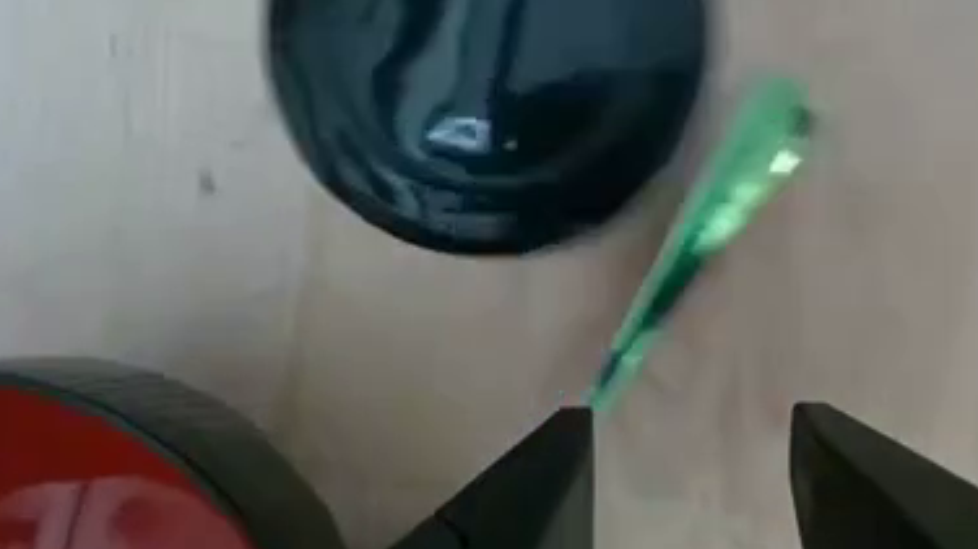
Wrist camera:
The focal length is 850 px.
From the tips of the fingers, how far is it to the thin green strip at (x=700, y=245), in cm?
=> 7.9 centimetres.
teleop check: sideways distance from claw to the red lid at (x=3, y=498), in cm?
=> 11.6 centimetres to the left.
How far must the jaws travel forward to reach the level of the red lid at (x=3, y=498), in cm?
=> 2.7 centimetres.
Robot, how far up or down in your own frame do you need to shift to line up with the red lid at (x=3, y=498), in cm?
=> 3.0 centimetres down.
